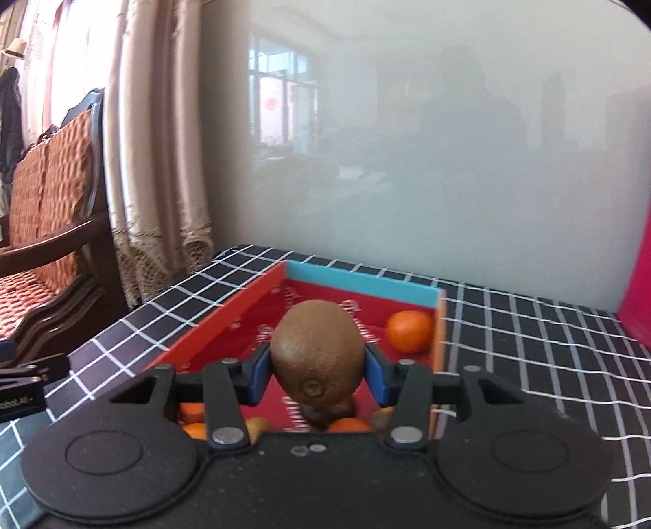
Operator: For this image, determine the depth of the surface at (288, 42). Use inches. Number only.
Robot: 16
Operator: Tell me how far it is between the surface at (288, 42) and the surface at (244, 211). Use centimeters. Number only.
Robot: 35
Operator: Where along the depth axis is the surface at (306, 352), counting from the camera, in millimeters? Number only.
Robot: 110
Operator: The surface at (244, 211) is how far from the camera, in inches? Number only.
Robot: 23
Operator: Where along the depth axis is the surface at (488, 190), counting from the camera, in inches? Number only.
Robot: 15
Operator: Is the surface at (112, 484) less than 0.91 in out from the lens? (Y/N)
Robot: N
